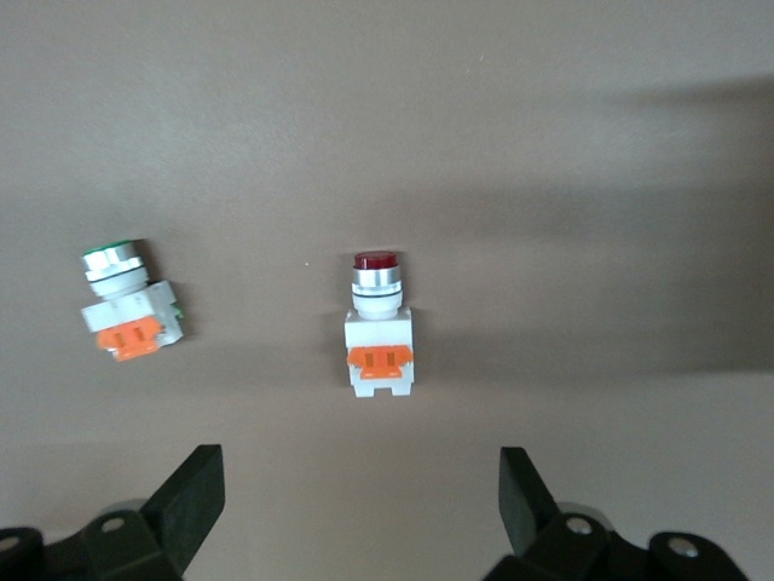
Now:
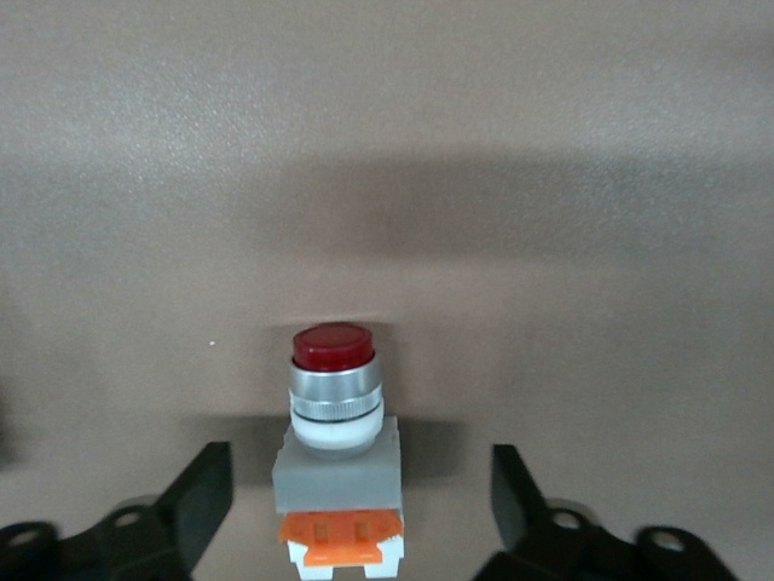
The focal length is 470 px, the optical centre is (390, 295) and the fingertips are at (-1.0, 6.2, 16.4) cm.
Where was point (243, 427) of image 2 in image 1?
[324, 314]
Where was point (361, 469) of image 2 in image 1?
[391, 323]
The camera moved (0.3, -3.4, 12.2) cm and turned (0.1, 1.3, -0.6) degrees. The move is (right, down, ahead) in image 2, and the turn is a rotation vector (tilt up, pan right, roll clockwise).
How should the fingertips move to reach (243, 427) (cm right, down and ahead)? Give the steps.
Same point in image 1: (324, 314)
Lens distortion: small
Without the rotation = (324, 314) rotated by (-0.1, -1.3, 0.6) degrees = (313, 314)
Parallax in y = 314 - 427 = -113 px
Pixels from centre = 314 - 295 = 19 px
Depth = (focal length * move down - pixels from centre * move ahead) / parallax = (470 * (-3.4) - 19 * 12.2) / (-113) = (-1598 - 231.8) / (-113) = -1829.8 / (-113) = 16.2 cm
Right of the camera = (x - centre x) * depth / focal length = (243 - 390) * 16.2 / 470 = -5.1 cm
Down from the camera = (y - centre y) * depth / focal length = (427 - 295) * 16.2 / 470 = 4.5 cm
Offset = (right, down, depth) - fingertips = (-5.1, 4.5, 16.2) - (-1.0, 6.2, 16.4) = (-4.1, -1.7, -0.2) cm
Between the fingers? maybe
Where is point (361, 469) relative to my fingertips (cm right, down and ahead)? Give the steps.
Same point in image 1: (391, 323)
Lens distortion: small
Without the rotation = (391, 323) rotated by (-0.1, -1.3, 0.6) degrees = (380, 324)
Parallax in y = 324 - 469 = -145 px
Pixels from centre = 324 - 295 = 29 px
Depth = (focal length * move down - pixels from centre * move ahead) / parallax = (470 * (-3.4) - 29 * 12.2) / (-145) = (-1598 - 353.8) / (-145) = -1951.8 / (-145) = 13.5 cm
Right of the camera = (x - centre x) * depth / focal length = (361 - 390) * 13.5 / 470 = -0.8 cm
Down from the camera = (y - centre y) * depth / focal length = (469 - 295) * 13.5 / 470 = 5.0 cm
Offset = (right, down, depth) - fingertips = (-0.8, 5.0, 13.5) - (-1.0, 6.2, 16.4) = (0.2, -1.2, -2.9) cm
Between the fingers? maybe
